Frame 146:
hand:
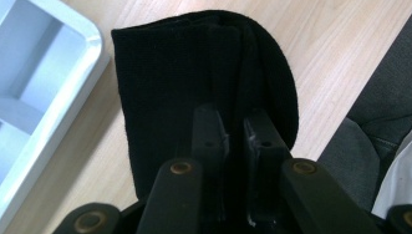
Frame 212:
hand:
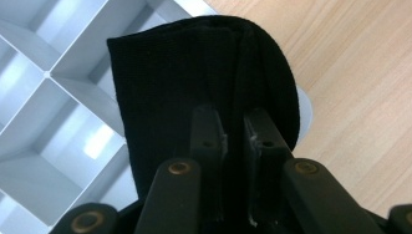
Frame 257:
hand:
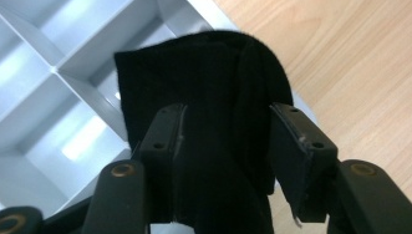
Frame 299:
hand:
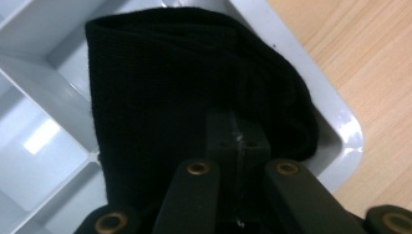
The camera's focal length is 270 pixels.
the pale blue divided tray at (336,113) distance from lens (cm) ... 9.4
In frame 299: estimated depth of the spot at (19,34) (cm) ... 10.9
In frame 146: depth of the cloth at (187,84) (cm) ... 11.7
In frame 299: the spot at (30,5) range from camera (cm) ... 9.9
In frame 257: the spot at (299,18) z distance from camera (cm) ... 21.9
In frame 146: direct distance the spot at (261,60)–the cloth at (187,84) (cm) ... 3.4
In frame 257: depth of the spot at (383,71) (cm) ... 22.8
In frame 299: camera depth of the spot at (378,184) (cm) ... 19.8
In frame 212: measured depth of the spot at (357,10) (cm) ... 20.6
